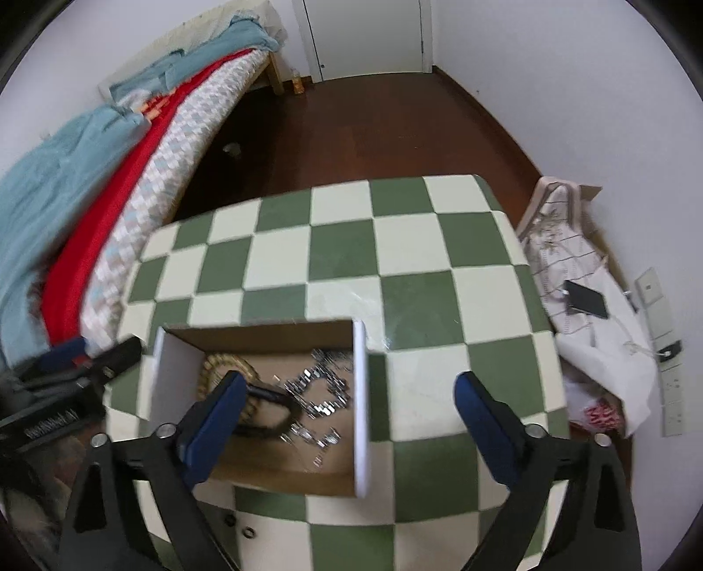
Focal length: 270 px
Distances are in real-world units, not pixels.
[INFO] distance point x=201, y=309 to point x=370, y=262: 8 inches
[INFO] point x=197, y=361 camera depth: 9 inches
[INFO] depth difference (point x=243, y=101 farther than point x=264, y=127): 12 inches
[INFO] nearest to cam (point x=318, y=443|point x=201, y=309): point x=318, y=443
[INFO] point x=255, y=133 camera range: 51 inches
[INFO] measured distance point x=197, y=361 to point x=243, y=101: 88 inches
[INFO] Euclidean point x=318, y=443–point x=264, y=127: 65 inches
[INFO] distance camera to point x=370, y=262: 11 inches
